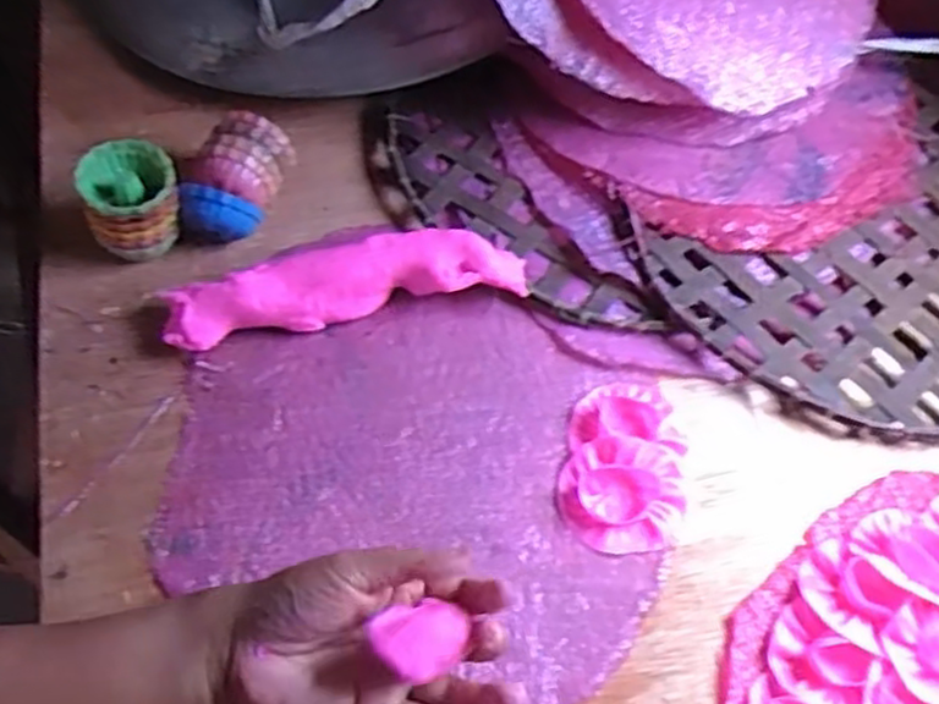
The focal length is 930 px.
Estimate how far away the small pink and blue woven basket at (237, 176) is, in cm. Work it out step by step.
Edges: (264, 117), (195, 242)
True size ≈ 10.4 cm
Size in the image = √((264 - 195)² + (242 - 117)²) = 143 px
Depth = focal length · true size / size in the image = 930 · 10.4 / 143 = 67.6 cm
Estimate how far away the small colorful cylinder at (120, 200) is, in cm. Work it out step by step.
Edges: (128, 138), (128, 261)
True size ≈ 8.6 cm
Size in the image = 261 - 138 = 123 px
Depth = focal length · true size / size in the image = 930 · 8.6 / 123 = 65.0 cm
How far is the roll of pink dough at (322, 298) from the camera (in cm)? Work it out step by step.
Edges: (166, 322), (522, 260)
True size ≈ 24.8 cm
Size in the image = √((522 - 166)² + (322 - 260)²) = 361 px
Depth = focal length · true size / size in the image = 930 · 24.8 / 361 = 63.9 cm
